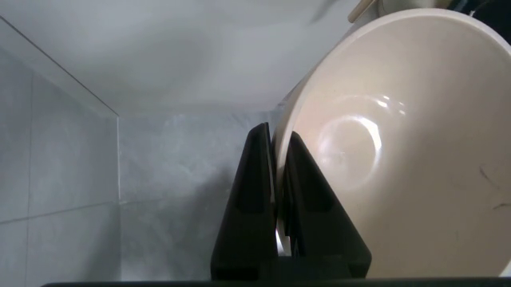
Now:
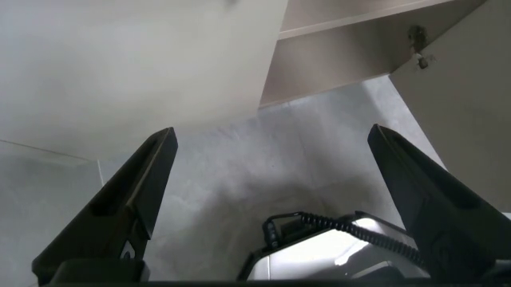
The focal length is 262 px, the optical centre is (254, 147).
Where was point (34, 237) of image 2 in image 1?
[73, 171]
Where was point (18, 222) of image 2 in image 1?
[66, 154]
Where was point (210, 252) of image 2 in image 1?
[204, 222]
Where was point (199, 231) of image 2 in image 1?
[198, 202]
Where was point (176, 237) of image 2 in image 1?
[177, 203]
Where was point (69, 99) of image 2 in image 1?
[152, 59]
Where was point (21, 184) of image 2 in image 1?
[72, 122]
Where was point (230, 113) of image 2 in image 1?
[254, 103]
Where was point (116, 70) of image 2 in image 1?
[203, 47]
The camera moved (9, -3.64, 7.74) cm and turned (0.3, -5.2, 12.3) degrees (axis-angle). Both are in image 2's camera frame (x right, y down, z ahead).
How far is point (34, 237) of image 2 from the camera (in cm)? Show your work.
In image 1: (73, 171)
Lens distortion: small
With the camera's turn undone = (73, 171) rotated by (-0.3, 5.2, -12.3) degrees = (115, 205)
Parallax in x = 115 − 34 = 81 px
Pixels from centre = 115 − 254 = -139 px
Depth = (focal length × move right − pixels from centre × move ahead) ÷ parallax = (262 × 9 − (-139) × 7.74) ÷ 81 = (2358 − (-1075.86)) ÷ 81 = 3433.86 ÷ 81 = 42.4 cm
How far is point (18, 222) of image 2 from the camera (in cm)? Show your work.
In image 1: (66, 154)
Lens distortion: small
With the camera's turn undone = (66, 154) rotated by (-0.3, 5.2, -12.3) degrees = (105, 190)
Parallax in x = 105 − 18 = 87 px
Pixels from centre = 105 − 254 = -149 px
Depth = (focal length × move right − pixels from centre × move ahead) ÷ parallax = (262 × 9 − (-149) × 7.74) ÷ 87 = (2358 − (-1153.26)) ÷ 87 = 3511.26 ÷ 87 = 40.4 cm
